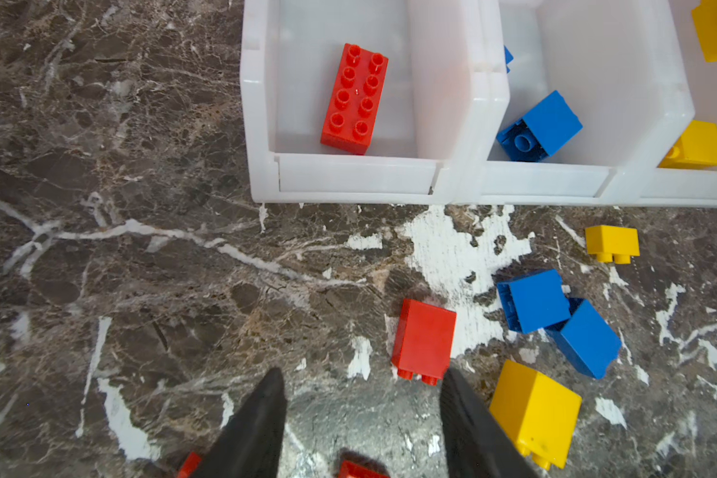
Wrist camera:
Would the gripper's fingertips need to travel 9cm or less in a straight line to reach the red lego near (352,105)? Nope.
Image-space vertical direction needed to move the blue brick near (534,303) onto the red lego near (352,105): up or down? Up.
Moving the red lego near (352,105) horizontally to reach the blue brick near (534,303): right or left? Right.
